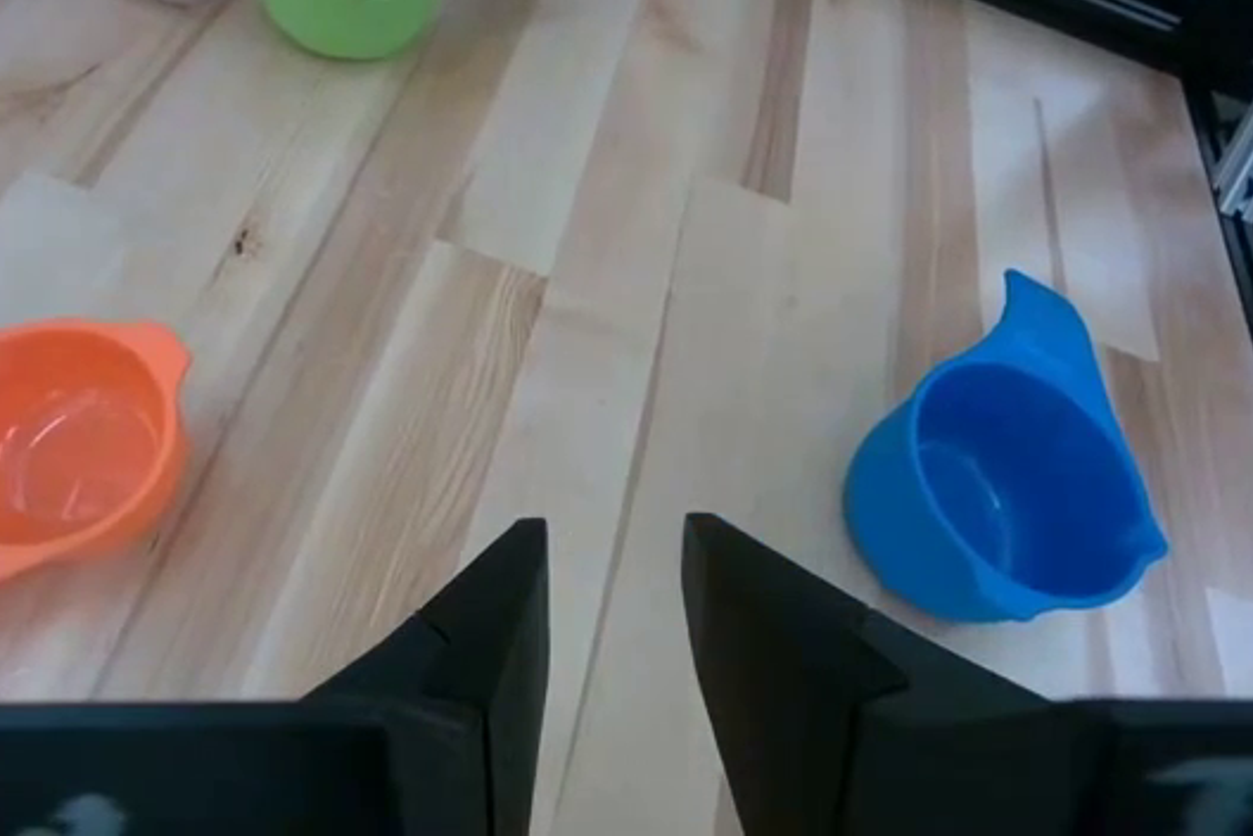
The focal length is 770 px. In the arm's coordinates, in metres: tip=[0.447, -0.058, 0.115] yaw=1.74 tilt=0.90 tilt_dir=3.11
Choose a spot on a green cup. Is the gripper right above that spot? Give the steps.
Green cup: pixel (350, 17)
Where the gripper would land: (478, 700)
Gap right in the image ~ -0.063 m
Gap up in the image ~ 0.234 m
Image right, in the arm's axes = (cos(yaw), sin(yaw)) = (cos(1.74), sin(1.74)) = (-0.168, 0.986)
Image up, in the arm's axes = (-sin(yaw), cos(yaw)) = (-0.986, -0.168)
Move = gap right * image right + gap up * image up = -0.063 * (-0.168, 0.986) + 0.234 * (-0.986, -0.168) = (-0.220, -0.101) m
New position = tip + move = (0.447, -0.058) + (-0.220, -0.101) = (0.227, -0.159) m
Length of the move = sqrt((-0.220)**2 + (-0.101)**2) = 0.242 m
Lined up (within 0.02 m)? 0.242 >= 0.02, so no
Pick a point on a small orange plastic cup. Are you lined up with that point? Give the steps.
Small orange plastic cup: pixel (17, 476)
Where the gripper would land: (478, 700)
Gap right in the image ~ -0.126 m
Gap up in the image ~ 0.050 m
Image right, in the arm's axes = (cos(yaw), sin(yaw)) = (cos(1.74), sin(1.74)) = (-0.168, 0.986)
Image up, in the arm's axes = (-sin(yaw), cos(yaw)) = (-0.986, -0.168)
Move = gap right * image right + gap up * image up = -0.126 * (-0.168, 0.986) + 0.050 * (-0.986, -0.168) = (-0.028, -0.133) m
New position = tip + move = (0.447, -0.058) + (-0.028, -0.133) = (0.419, -0.191) m
Length of the move = sqrt((-0.028)**2 + (-0.133)**2) = 0.136 m
Lined up (within 0.02 m)? 0.136 >= 0.02, so no
